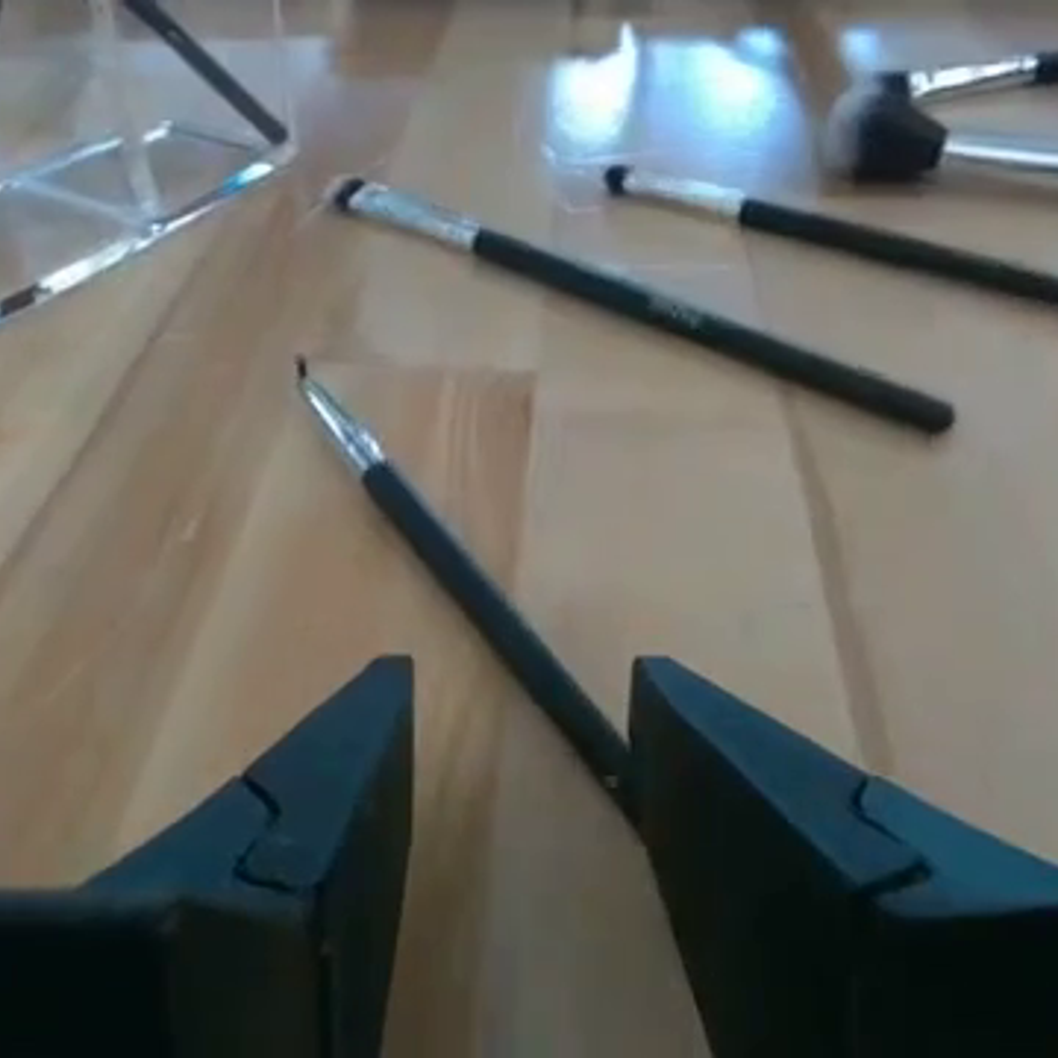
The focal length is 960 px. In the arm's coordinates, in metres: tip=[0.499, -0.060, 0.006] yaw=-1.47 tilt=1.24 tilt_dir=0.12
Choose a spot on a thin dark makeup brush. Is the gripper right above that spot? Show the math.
Thin dark makeup brush: at (465, 589)
Spot straight below the gripper: (531, 763)
Error right in the picture ≈ -0.007 m
Error up in the picture ≈ 0.028 m
Picture right, in the arm's axes = (cos(yaw), sin(yaw)) = (cos(-1.47), sin(-1.47)) = (0.101, -0.995)
Picture up, in the arm's axes = (-sin(yaw), cos(yaw)) = (0.995, 0.101)
Move = error right * picture right + error up * picture up = -0.007 * (0.101, -0.995) + 0.028 * (0.995, 0.101) = (0.027, 0.010) m
New position = tip + move = (0.499, -0.060) + (0.027, 0.010) = (0.526, -0.050) m
Distance to move = sqrt(0.027^2 + 0.010^2) = 0.029 m
Lined up (within 0.02 m)? 0.029 >= 0.02, so no
